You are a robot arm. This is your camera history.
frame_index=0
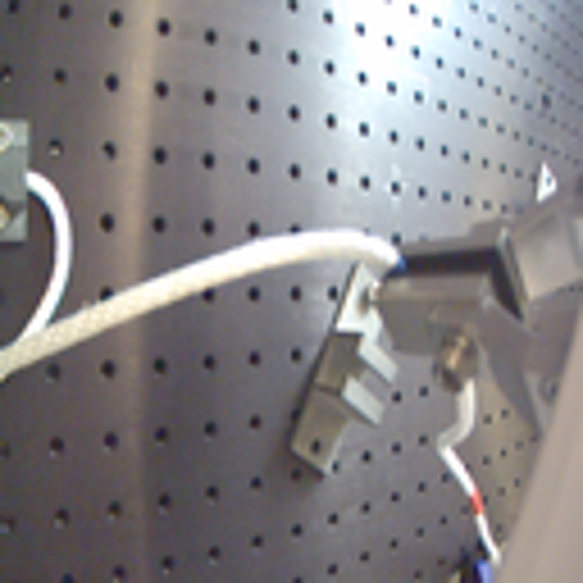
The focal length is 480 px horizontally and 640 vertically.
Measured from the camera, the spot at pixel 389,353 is 29 cm away.
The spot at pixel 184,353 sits 22 cm from the camera.
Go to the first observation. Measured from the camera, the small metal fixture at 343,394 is 24 cm away.
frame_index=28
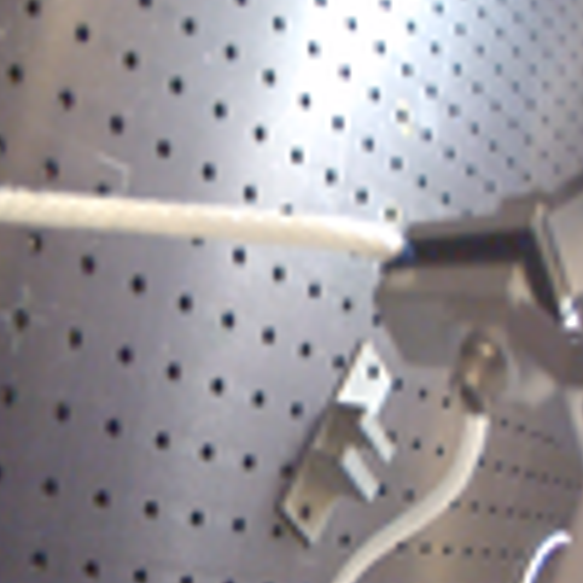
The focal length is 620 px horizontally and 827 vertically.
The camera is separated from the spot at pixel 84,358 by 25 cm.
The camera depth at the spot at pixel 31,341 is 24 cm.
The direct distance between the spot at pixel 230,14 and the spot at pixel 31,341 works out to 16 cm.
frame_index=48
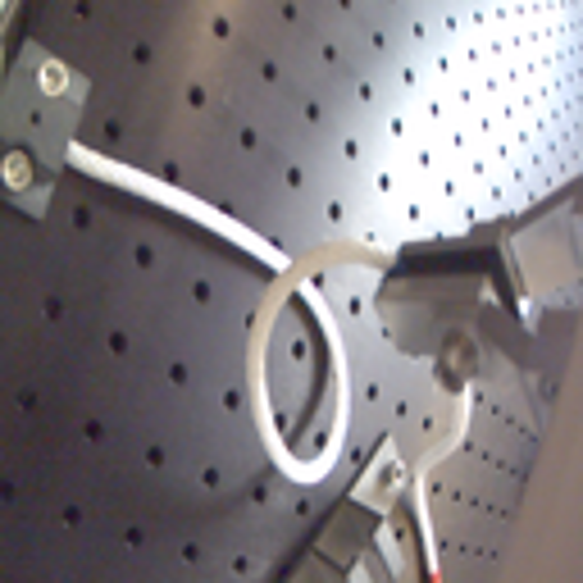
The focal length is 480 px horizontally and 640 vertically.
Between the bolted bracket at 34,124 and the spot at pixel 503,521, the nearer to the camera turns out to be the bolted bracket at 34,124.
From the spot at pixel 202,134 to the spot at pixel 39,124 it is 6 cm.
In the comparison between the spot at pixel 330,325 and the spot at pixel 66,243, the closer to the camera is the spot at pixel 66,243.
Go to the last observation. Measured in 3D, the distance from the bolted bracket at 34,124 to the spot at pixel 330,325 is 13 cm.
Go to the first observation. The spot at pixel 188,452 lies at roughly 22 cm from the camera.
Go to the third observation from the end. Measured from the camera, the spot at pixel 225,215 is 23 cm away.
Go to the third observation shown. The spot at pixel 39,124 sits 13 cm from the camera.
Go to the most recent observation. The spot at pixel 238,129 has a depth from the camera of 18 cm.
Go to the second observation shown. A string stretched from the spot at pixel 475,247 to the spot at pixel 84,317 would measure 18 cm.
